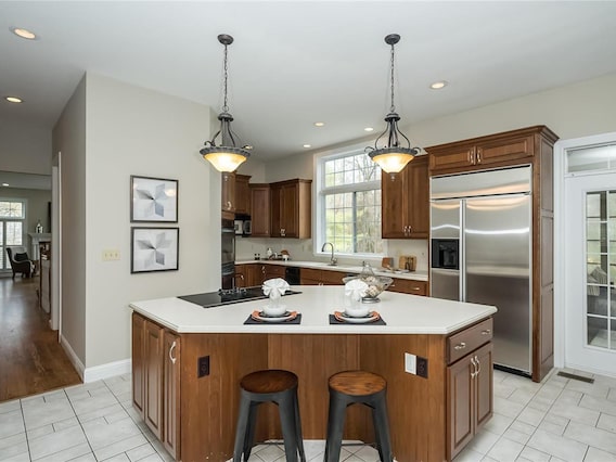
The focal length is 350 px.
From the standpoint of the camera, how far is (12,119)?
4936mm

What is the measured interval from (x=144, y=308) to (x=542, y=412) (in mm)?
3014

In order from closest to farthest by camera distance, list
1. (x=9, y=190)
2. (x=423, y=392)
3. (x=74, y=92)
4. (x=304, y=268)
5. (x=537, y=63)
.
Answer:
(x=423, y=392)
(x=537, y=63)
(x=74, y=92)
(x=304, y=268)
(x=9, y=190)

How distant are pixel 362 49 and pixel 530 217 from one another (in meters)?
2.17

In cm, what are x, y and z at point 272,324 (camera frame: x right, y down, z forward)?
(-18, 50, 186)

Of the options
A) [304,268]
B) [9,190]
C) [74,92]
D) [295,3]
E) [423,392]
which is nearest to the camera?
[423,392]

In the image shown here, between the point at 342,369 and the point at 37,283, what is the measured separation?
424 inches

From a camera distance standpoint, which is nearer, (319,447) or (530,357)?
(319,447)

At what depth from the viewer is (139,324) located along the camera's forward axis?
2.37m

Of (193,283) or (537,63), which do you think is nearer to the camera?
(537,63)

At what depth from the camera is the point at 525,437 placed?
2307 mm

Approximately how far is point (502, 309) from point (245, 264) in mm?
4239

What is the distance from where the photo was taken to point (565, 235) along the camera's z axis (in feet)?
11.6

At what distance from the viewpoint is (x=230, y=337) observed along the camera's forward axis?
2.09 metres

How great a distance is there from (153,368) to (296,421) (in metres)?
0.93

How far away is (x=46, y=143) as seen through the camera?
17.8 ft

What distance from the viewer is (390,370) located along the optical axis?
2.10 m

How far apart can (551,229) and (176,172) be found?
398cm

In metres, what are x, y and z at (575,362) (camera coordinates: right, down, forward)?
(2.73, 1.35, 3.47)

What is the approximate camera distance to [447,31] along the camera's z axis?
2.56 m

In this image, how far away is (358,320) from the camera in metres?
1.90

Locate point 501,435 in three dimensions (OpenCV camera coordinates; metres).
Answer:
(1.32, 1.39, 2.33)
